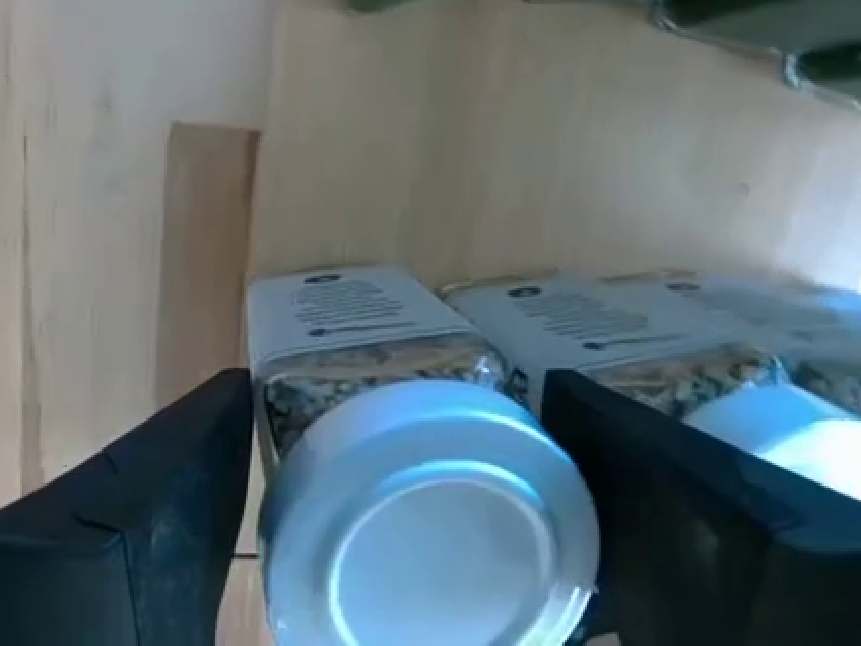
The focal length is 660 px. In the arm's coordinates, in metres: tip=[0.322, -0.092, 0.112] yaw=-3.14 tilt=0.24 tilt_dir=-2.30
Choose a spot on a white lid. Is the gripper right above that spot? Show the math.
White lid: pixel (289, 494)
Spot straight below the gripper: (403, 393)
Gap right in the image ≈ -0.021 m
Gap up in the image ≈ -0.002 m
Image right, in the arm's axes = (cos(yaw), sin(yaw)) = (cos(-3.14), sin(-3.14)) = (-1.000, -0.002)
Image up, in the arm's axes = (-sin(yaw), cos(yaw)) = (0.002, -1.000)
Move = gap right · image right + gap up · image up = -0.021 · (-1.000, -0.002) + (-0.002) · (0.002, -1.000) = (0.021, 0.002) m
Target = tip + move = (0.322, -0.092) + (0.021, 0.002) = (0.343, -0.090) m
Distance to move = √(0.021² + 0.002²) = 0.021 m
Lined up (within 0.02 m)? 0.021 ≥ 0.02, so no
